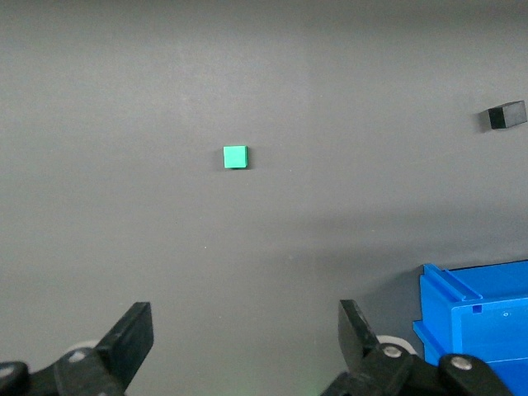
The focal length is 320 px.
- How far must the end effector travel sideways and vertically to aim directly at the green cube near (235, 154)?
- 1.6 inches to the left / 4.2 inches up
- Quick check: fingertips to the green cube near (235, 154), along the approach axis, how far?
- 14.8 inches
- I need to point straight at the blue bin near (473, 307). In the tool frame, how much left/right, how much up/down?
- 12.1 inches to the right / 4.5 inches down
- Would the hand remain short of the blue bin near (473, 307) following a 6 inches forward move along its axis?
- Yes
